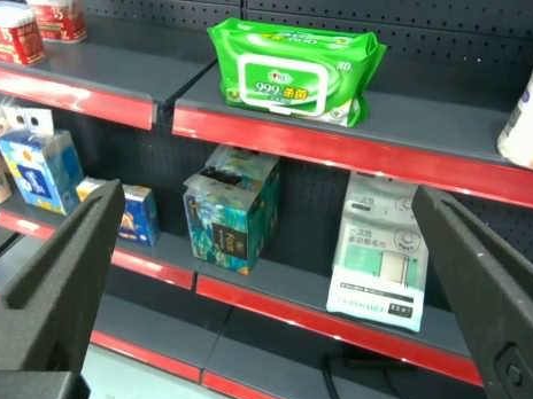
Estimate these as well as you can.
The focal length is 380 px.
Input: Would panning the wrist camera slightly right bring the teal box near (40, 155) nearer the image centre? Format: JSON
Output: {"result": "no"}
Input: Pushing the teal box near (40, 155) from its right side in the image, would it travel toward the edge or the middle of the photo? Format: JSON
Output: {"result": "the edge"}
